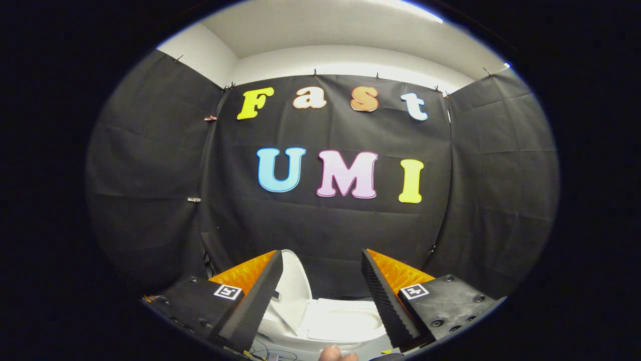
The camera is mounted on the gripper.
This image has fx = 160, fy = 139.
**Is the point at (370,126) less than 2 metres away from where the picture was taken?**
Yep.

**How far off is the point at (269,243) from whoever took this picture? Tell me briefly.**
1.005 metres or so.

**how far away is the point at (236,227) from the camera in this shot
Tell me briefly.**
About 1.020 metres.

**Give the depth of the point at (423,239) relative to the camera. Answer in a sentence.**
I'd estimate 0.920 metres.

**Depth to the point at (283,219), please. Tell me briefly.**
Around 0.999 metres.

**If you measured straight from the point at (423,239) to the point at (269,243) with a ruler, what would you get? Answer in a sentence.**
It comes to 1.051 metres.

